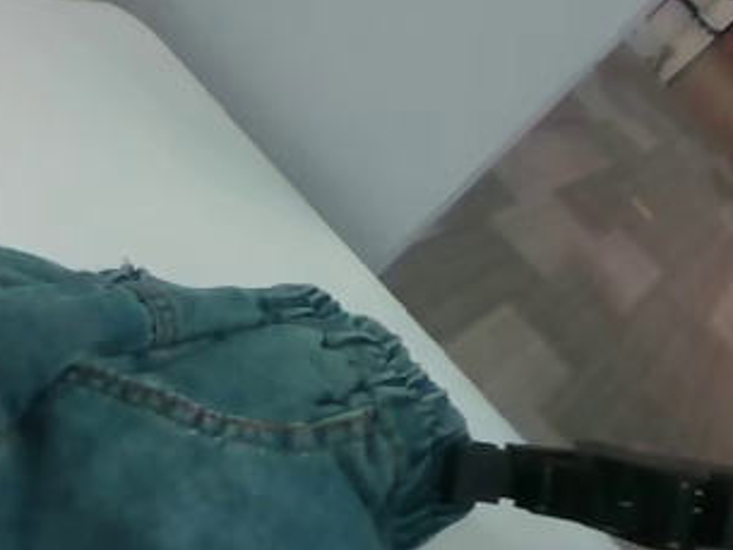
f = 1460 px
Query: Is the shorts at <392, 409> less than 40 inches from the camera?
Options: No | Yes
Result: Yes
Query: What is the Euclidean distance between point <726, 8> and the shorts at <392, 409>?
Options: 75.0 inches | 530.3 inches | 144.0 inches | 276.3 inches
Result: 276.3 inches
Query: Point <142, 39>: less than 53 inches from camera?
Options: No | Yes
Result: Yes
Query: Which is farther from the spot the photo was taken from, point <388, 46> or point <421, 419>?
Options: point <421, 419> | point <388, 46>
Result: point <388, 46>
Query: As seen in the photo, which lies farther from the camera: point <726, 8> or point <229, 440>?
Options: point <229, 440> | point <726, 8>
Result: point <726, 8>
